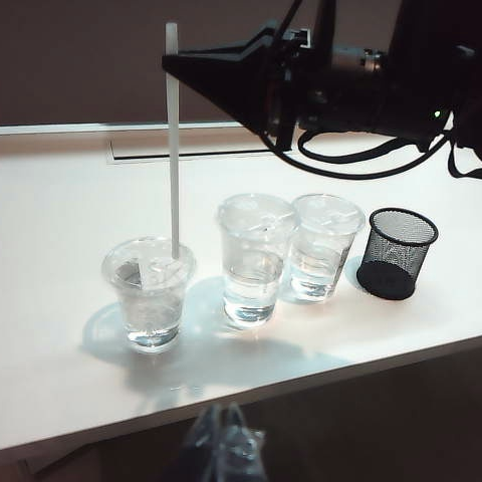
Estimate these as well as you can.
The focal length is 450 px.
The small coffee cup at [149, 292] within 0.2 meters of the fingers' ends? Return a boolean. Answer: False
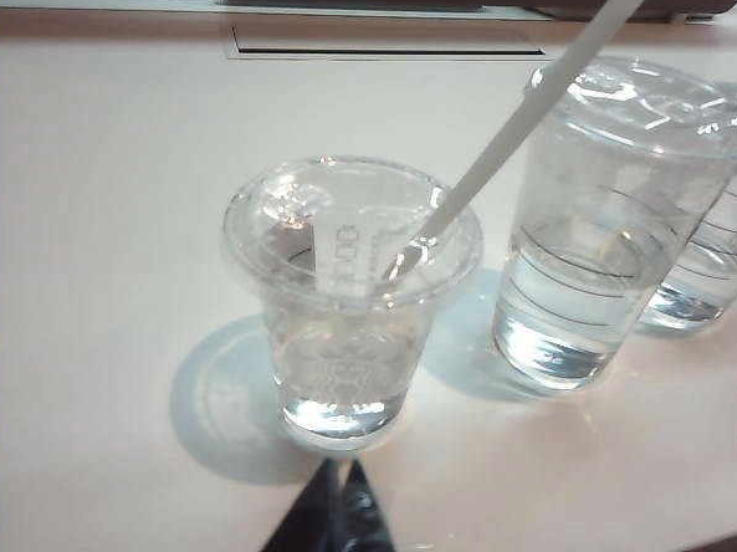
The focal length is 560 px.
The straw at [523, 129] within 0.3 meters of the fingers' ends? Return a boolean. Answer: True
